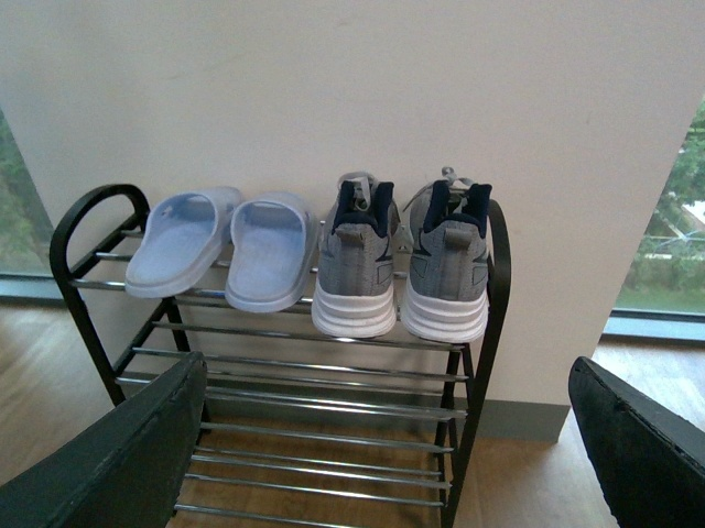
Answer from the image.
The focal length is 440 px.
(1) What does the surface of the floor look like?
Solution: The floor is brown with a wood-like look.
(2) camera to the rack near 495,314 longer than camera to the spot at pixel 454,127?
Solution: No
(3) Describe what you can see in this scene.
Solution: A black metal rack with silver bars stands on a wooden floor against a pale wall, with footwear on its top level. There is a pair of light-coloured slip-on clogs on the left and a pair of grey sneakers with white soles on the right. Windows with greenery outside are visible on both sides, and two dark gripper fingers show at the lower edges.
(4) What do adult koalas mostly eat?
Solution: Adult koalas mostly eat eucalyptus leaves.
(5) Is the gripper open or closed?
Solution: The gripper is open, with its two fingers far apart.
